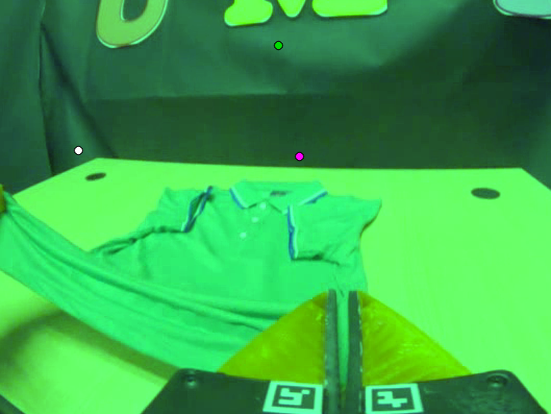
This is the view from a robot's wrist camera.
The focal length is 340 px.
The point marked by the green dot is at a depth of 59 centimeters.
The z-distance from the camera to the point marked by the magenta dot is 72 centimeters.
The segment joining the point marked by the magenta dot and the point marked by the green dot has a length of 27 centimeters.
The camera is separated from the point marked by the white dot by 90 centimeters.
